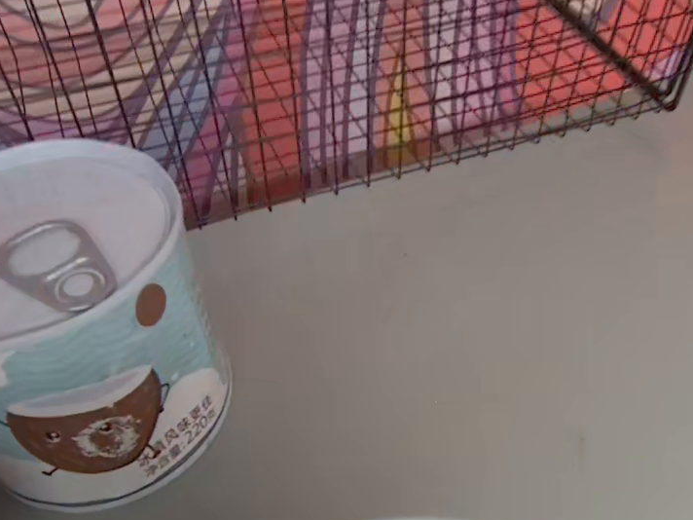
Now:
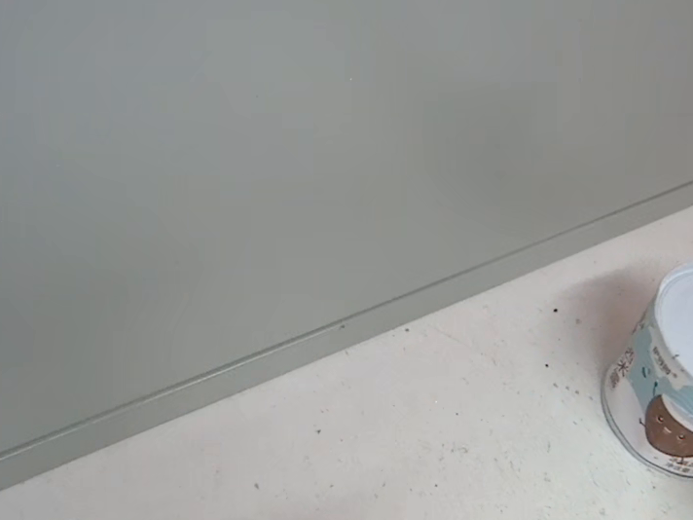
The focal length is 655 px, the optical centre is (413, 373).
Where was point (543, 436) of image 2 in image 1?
out of view
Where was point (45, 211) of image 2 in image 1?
out of view
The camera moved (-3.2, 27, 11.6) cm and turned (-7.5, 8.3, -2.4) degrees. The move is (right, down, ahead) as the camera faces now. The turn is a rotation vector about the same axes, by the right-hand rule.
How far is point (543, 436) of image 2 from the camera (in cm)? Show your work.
Match in image 1: out of view, so can't triangulate
Depth ≈ 31.4 cm
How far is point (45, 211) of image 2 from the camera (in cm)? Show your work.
Match in image 1: out of view, so can't triangulate
Depth ≈ 18.3 cm
